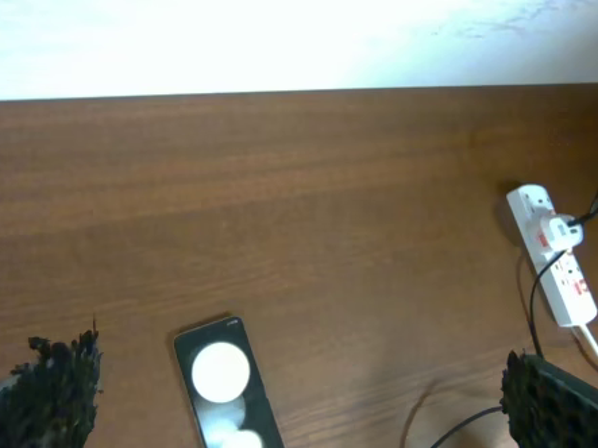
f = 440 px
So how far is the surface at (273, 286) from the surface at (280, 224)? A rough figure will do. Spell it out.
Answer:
seventy-five millimetres
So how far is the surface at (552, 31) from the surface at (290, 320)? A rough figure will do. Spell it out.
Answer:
five hundred sixty-three millimetres
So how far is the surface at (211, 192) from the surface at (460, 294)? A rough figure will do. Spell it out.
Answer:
three hundred forty-four millimetres
